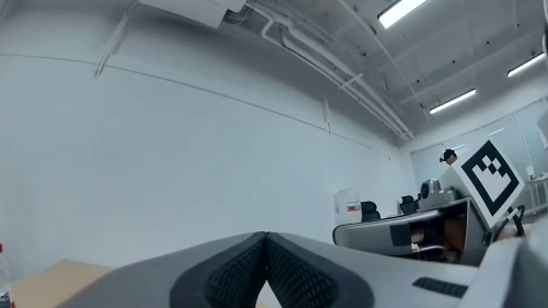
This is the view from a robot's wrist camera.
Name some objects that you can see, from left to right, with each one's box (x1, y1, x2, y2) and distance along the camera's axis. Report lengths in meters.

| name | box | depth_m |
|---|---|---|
| black office chair | [361, 202, 381, 223] | 2.099 |
| black office chair | [399, 195, 419, 215] | 2.957 |

